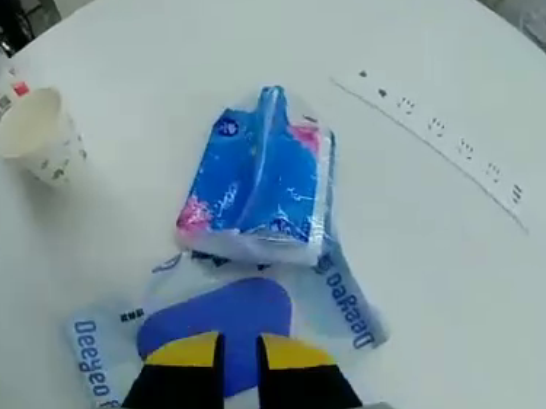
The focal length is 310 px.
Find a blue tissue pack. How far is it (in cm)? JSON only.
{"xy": [261, 188], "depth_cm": 20.3}
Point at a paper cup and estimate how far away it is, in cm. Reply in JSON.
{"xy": [35, 137], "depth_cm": 19.5}
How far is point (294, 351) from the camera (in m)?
0.10
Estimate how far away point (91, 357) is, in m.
0.18
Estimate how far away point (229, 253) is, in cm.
20.2
